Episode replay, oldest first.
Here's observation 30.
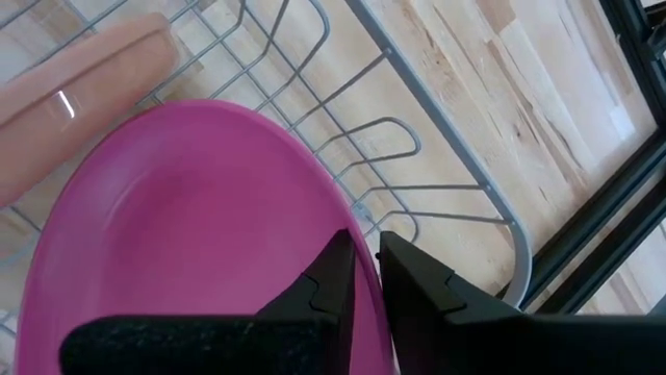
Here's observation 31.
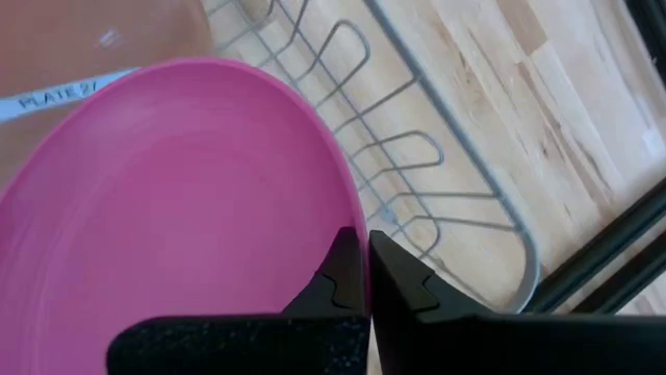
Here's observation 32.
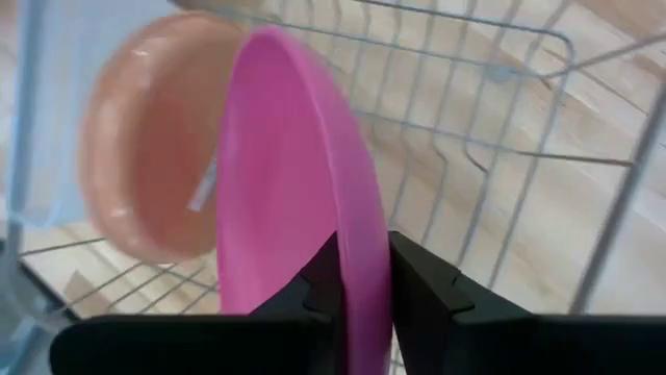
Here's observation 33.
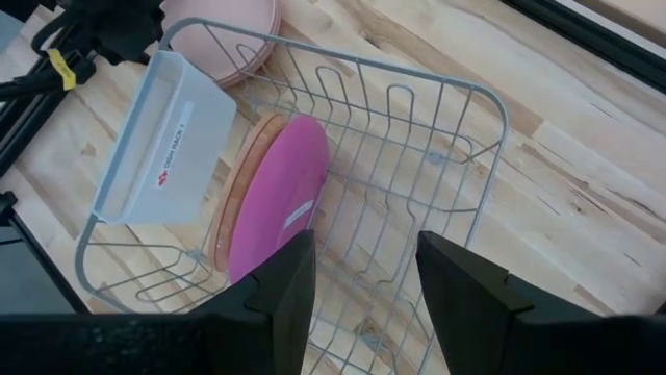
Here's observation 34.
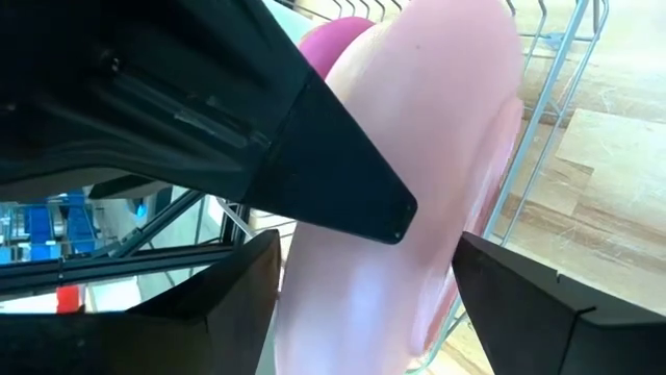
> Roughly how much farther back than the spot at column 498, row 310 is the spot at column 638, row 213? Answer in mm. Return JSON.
{"result_mm": 176}
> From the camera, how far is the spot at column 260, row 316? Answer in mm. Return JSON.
{"result_mm": 86}
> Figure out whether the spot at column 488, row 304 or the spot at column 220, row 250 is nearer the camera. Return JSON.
{"result": "spot at column 488, row 304"}
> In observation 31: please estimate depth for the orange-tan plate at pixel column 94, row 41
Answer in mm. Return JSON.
{"result_mm": 268}
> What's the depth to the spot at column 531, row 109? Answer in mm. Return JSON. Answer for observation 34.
{"result_mm": 310}
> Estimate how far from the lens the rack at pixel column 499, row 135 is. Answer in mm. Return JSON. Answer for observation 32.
{"result_mm": 294}
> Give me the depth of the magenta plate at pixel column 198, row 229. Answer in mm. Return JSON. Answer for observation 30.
{"result_mm": 140}
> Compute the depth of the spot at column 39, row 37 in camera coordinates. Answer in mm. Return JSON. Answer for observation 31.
{"result_mm": 261}
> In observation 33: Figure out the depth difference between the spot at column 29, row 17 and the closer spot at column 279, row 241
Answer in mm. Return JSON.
{"result_mm": 316}
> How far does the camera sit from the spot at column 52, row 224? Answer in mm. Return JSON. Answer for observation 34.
{"result_mm": 4585}
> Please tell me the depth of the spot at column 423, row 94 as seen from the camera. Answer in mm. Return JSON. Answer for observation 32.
{"result_mm": 307}
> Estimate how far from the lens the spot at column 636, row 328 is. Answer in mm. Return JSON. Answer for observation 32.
{"result_mm": 35}
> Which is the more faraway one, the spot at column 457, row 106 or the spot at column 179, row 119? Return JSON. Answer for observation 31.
{"result": "spot at column 457, row 106"}
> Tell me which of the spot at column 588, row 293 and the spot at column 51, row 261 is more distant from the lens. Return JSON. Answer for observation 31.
{"result": "spot at column 588, row 293"}
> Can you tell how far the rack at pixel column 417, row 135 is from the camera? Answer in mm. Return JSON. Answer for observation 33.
{"result_mm": 439}
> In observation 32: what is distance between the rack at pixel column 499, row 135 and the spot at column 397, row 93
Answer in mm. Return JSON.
{"result_mm": 98}
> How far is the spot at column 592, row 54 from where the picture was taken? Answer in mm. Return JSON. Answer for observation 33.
{"result_mm": 399}
